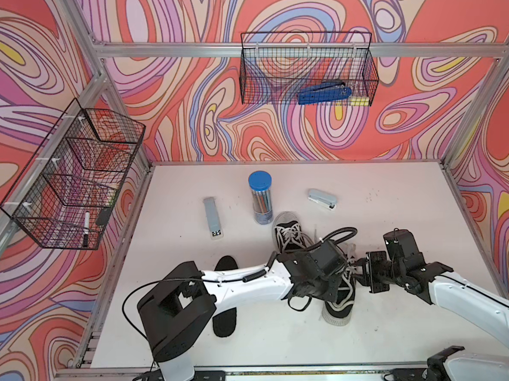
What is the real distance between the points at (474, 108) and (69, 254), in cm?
131.2
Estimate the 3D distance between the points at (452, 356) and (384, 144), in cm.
76.8
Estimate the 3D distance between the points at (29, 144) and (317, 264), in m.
0.68
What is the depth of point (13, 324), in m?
0.66
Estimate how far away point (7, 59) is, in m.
0.64
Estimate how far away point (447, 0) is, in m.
0.83
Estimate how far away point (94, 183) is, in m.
0.94
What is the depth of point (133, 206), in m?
1.15
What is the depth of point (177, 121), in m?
1.12
